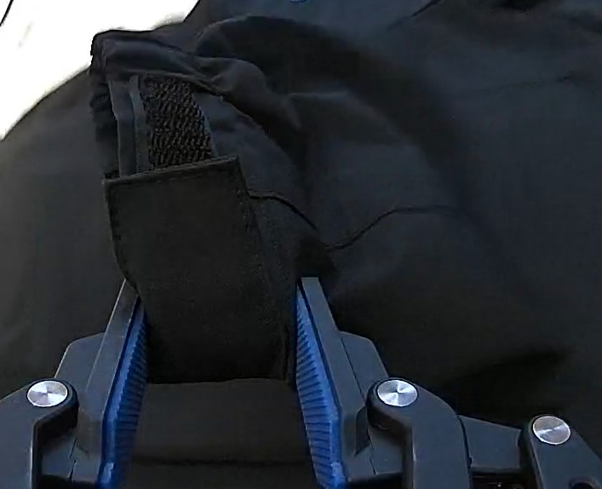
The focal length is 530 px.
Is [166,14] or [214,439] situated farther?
[166,14]

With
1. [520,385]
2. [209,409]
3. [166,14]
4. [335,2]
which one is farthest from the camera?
[166,14]

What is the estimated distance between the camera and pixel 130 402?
0.092 meters

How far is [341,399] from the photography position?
0.282ft

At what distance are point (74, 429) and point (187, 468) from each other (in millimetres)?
127

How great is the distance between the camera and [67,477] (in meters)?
0.067

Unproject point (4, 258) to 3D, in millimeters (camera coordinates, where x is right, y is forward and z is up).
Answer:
(-175, 279, -13)

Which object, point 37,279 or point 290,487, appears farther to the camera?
point 37,279

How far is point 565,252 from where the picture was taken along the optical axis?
188 millimetres

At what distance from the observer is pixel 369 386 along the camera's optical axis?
89 millimetres

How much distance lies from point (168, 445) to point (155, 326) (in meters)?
0.106

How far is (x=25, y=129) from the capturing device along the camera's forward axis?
1.194ft

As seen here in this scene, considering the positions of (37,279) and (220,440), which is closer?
(220,440)

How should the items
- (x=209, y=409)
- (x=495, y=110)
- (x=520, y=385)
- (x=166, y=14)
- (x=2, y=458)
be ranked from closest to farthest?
(x=2, y=458), (x=520, y=385), (x=209, y=409), (x=495, y=110), (x=166, y=14)

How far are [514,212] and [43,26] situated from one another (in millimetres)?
498

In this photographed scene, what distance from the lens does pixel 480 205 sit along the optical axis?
0.212 metres

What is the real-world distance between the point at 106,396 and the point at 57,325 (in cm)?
18.3

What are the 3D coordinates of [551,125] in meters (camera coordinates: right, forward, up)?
(0.120, 0.223, 0.051)

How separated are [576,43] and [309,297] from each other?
0.227m

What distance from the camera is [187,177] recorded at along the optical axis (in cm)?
11.0

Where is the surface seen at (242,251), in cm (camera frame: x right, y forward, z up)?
(-1.3, 11.5, -0.2)

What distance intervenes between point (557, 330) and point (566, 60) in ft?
0.494

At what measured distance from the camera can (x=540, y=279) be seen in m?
0.185
